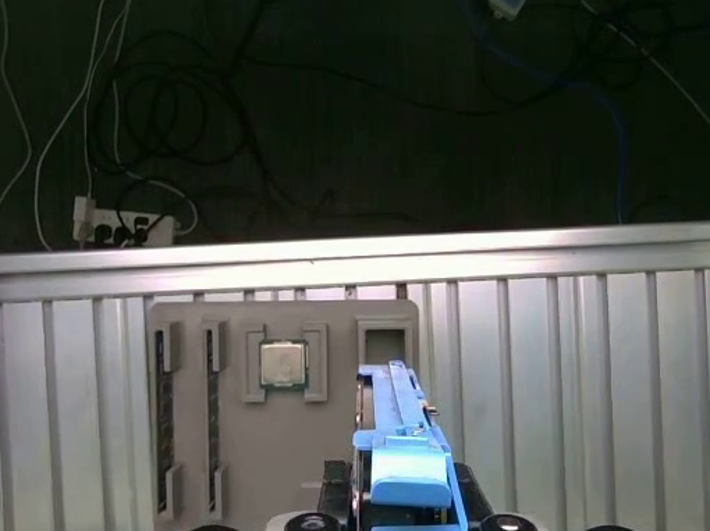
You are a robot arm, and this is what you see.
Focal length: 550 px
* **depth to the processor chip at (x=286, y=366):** 41.2 centimetres
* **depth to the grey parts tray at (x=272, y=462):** 42.3 centimetres
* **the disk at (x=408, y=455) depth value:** 13.1 centimetres
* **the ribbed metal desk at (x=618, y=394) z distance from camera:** 43.1 centimetres
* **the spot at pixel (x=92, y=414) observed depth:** 43.5 centimetres
